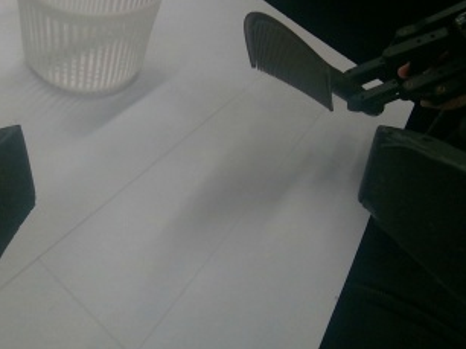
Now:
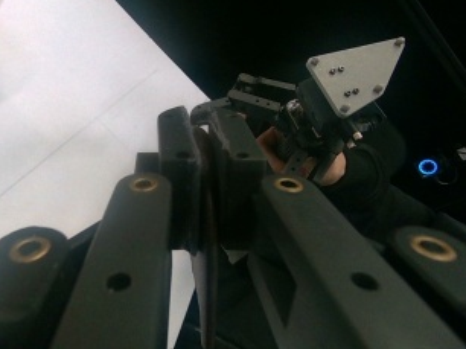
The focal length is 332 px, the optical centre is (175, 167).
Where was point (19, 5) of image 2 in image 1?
[171, 8]
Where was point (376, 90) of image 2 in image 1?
out of view
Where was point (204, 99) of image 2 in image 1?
[355, 65]
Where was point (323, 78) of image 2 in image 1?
out of view
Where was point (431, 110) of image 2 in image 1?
out of view
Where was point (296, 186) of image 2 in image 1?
on the gripper
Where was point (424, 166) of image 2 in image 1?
out of view
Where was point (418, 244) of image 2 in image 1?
on the gripper
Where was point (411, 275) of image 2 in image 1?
on the gripper
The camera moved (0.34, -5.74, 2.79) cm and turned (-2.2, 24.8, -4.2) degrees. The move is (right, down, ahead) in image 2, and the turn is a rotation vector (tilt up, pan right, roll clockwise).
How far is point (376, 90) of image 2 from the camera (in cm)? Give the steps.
Same point in image 1: out of view, so can't triangulate
Estimated depth ≈ 25.2 cm
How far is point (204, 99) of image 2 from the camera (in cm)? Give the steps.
Same point in image 1: (355, 65)
Lens distortion: small
With the camera's turn undone = (355, 65) rotated by (2.2, -24.8, 4.2) degrees = (204, 71)
Parallax in y = 71 - 99 = -28 px
Pixels from centre = 71 - 167 = -96 px
Depth = (focal length · move down - pixels from centre · move ahead) / parallax = (332 · (-5.74) - (-96) · 2.79) / (-28) = (-1905.68 - (-267.84)) / (-28) = -1637.84 / (-28) = 58.5 cm
